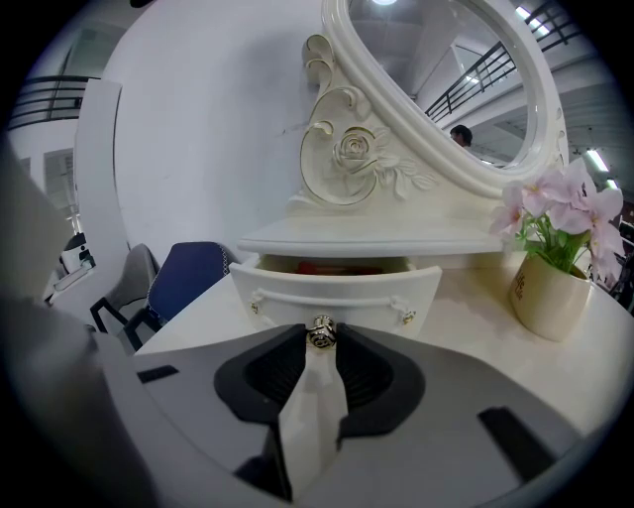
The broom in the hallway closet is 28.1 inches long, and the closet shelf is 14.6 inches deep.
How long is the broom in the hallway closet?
The broom is 28.1 inches long.
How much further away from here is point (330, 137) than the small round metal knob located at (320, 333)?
3.5 in
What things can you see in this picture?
I can see a white dressing table with a drawer and a mirror, a pot of pink flowers, chairs, a railing, ceiling lights and a gripper.
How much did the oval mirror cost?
I can't tell the mirror's price from a photo.
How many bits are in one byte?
Eight bits
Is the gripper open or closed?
The gripper is open, with a gap between its two black fingers.
